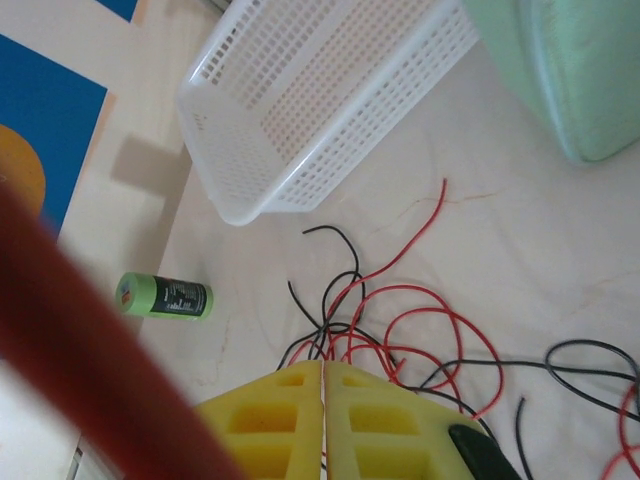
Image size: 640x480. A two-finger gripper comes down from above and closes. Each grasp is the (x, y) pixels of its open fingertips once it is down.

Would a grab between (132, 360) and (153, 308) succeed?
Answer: No

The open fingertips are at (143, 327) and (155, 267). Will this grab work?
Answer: Yes

